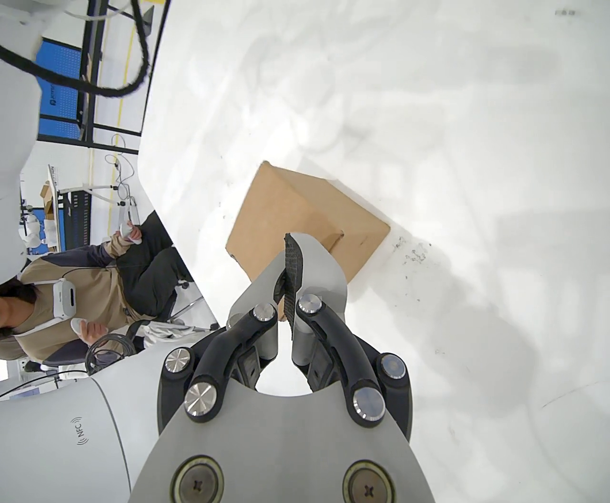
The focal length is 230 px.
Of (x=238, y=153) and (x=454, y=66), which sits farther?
(x=238, y=153)

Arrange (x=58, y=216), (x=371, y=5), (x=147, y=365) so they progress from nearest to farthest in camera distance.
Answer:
(x=371, y=5) → (x=147, y=365) → (x=58, y=216)

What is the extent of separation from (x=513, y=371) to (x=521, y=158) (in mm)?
133

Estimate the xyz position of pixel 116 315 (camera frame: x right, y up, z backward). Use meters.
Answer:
(-0.724, -0.288, -0.976)

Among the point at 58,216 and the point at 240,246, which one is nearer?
the point at 240,246

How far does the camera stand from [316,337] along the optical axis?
79 mm

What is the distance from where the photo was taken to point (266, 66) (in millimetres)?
249

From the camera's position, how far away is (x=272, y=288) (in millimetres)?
100

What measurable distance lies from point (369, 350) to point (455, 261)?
11.9 cm

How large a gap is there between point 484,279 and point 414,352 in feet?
0.252

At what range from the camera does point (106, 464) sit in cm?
28.3

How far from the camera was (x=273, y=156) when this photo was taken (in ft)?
0.840

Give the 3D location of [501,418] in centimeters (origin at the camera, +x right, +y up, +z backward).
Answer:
(14.6, -11.5, -13.6)

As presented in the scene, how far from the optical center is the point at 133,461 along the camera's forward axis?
30.2 centimetres

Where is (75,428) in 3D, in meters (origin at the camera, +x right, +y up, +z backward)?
(-0.282, -0.243, -0.290)

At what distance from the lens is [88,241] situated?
243.1 cm

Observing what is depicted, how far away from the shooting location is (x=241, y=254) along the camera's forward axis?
0.182m

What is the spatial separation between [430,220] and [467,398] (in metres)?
0.130

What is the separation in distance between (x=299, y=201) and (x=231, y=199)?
0.202 m

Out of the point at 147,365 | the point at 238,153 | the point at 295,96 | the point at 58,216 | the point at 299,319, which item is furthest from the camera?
the point at 58,216

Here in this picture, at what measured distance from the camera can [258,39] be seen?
0.829 feet

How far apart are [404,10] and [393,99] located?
2.57 inches

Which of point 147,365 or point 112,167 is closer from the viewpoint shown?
point 147,365
